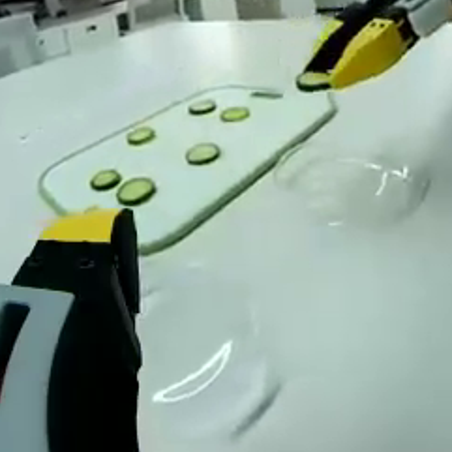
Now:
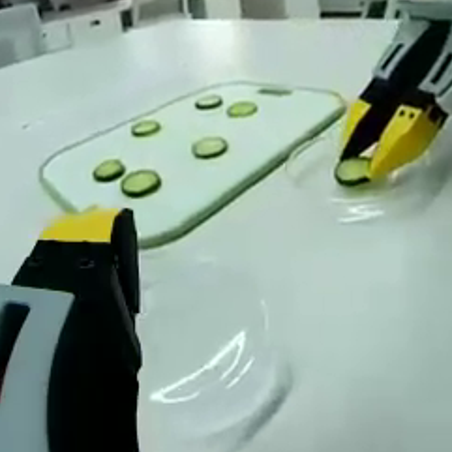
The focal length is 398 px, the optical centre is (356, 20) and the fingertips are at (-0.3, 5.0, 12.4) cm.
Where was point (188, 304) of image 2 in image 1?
[180, 310]
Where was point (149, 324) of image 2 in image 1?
[148, 326]
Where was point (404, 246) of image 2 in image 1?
[395, 250]
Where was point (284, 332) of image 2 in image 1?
[274, 336]
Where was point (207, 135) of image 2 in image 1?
[200, 142]
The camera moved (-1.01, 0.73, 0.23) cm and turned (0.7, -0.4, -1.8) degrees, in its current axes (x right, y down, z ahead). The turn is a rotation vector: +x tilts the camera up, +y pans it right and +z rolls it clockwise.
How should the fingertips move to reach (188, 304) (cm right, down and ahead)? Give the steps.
Match in image 1: (180, 310)
Lens distortion: too large to triangulate
Depth ~ 14.8 cm
Right of the camera ~ -8.4 cm
Down from the camera ~ 14.3 cm
Offset = (right, down, depth) - fingertips = (-8.4, 14.3, 14.8) - (-0.3, 5.0, 12.4) = (-8.1, 9.3, 2.4) cm
Is that point where the fingertips would close? no
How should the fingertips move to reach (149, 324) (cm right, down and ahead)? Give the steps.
Match in image 1: (148, 326)
Lens distortion: too large to triangulate
Depth ~ 13.0 cm
Right of the camera ~ -10.0 cm
Down from the camera ~ 14.8 cm
Offset = (right, down, depth) - fingertips = (-10.0, 14.8, 13.0) - (-0.3, 5.0, 12.4) = (-9.7, 9.8, 0.6) cm
Is that point where the fingertips would close? no
